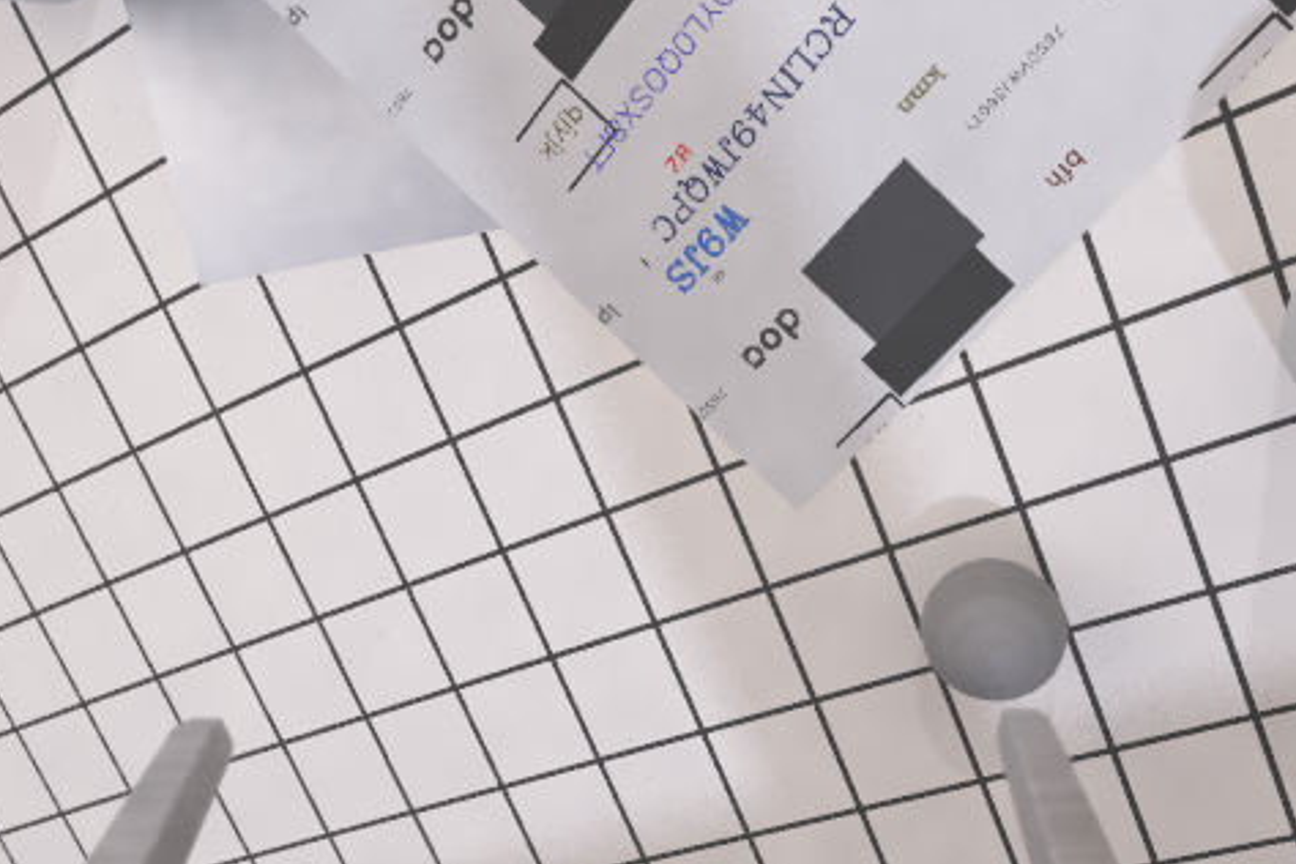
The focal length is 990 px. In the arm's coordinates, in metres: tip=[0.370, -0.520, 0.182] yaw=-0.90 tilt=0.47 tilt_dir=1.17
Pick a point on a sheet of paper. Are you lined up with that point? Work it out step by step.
Sheet of paper: at (756, 17)
Spot straight below the gripper: (848, 372)
Error right in the image ≈ -0.030 m
Error up in the image ≈ 0.105 m
Image right, in the arm's axes = (cos(yaw), sin(yaw)) = (cos(-0.90), sin(-0.90)) = (0.622, -0.783)
Image up, in the arm's axes = (-sin(yaw), cos(yaw)) = (0.783, 0.622)
Move = error right × image right + error up × image up = -0.030 × (0.622, -0.783) + 0.105 × (0.783, 0.622) = (0.064, 0.089) m
Goal = tip + move = (0.370, -0.520) + (0.064, 0.089) = (0.434, -0.431) m
Distance to move = √(0.064² + 0.089²) = 0.110 m
Lined up (within 0.02 m)? 0.110 ≥ 0.02, so no
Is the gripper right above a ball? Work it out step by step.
Ball: at (993, 630)
Spot straight below the gripper: (848, 372)
Error right in the image ≈ 0.047 m
Error up in the image ≈ -0.067 m
Image right, in the arm's axes = (cos(yaw), sin(yaw)) = (cos(-0.90), sin(-0.90)) = (0.622, -0.783)
Image up, in the arm's axes = (-sin(yaw), cos(yaw)) = (0.783, 0.622)
Move = error right × image right + error up × image up = 0.047 × (0.622, -0.783) + (-0.067) × (0.783, 0.622) = (-0.023, -0.078) m
Goal = tip + move = (0.370, -0.520) + (-0.023, -0.078) = (0.347, -0.598) m
Distance to move = √((-0.023)² + (-0.078)²) = 0.081 m
Lined up (within 0.02 m)? 0.081 ≥ 0.02, so no
